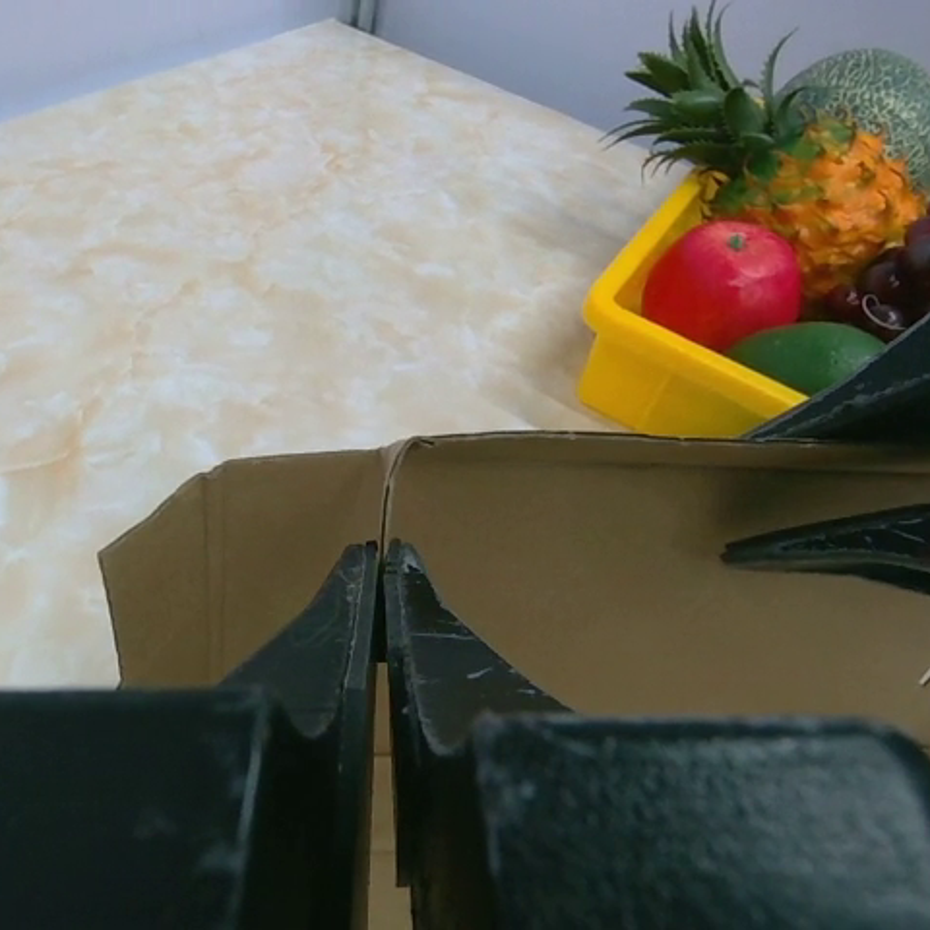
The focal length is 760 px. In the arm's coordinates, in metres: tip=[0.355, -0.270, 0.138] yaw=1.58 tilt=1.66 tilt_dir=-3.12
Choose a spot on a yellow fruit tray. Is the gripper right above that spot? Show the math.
Yellow fruit tray: pixel (648, 378)
Where the gripper would land: (330, 804)
Offset right in the image ≈ 0.133 m
Offset up in the image ≈ 0.186 m
Image right, in the arm's axes = (cos(yaw), sin(yaw)) = (cos(1.58), sin(1.58)) = (-0.009, 1.000)
Image up, in the arm's axes = (-sin(yaw), cos(yaw)) = (-1.000, -0.009)
Move = offset right * image right + offset up * image up = 0.133 * (-0.009, 1.000) + 0.186 * (-1.000, -0.009) = (-0.187, 0.131) m
Goal = tip + move = (0.355, -0.270) + (-0.187, 0.131) = (0.168, -0.139) m
Distance to move = sqrt((-0.187)^2 + 0.131^2) = 0.228 m
Lined up (within 0.02 m)? 0.228 >= 0.02, so no
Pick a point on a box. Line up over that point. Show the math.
Box: pixel (535, 531)
Where the gripper would land: (330, 804)
Offset right in the image ≈ 0.038 m
Offset up in the image ≈ 0.023 m
Image right, in the arm's axes = (cos(yaw), sin(yaw)) = (cos(1.58), sin(1.58)) = (-0.009, 1.000)
Image up, in the arm's axes = (-sin(yaw), cos(yaw)) = (-1.000, -0.009)
Move = offset right * image right + offset up * image up = 0.038 * (-0.009, 1.000) + 0.023 * (-1.000, -0.009) = (-0.023, 0.038) m
Goal = tip + move = (0.355, -0.270) + (-0.023, 0.038) = (0.332, -0.232) m
Distance to move = sqrt((-0.023)^2 + 0.038^2) = 0.044 m
Lined up already (within 0.02 m)? 0.044 >= 0.02, so no
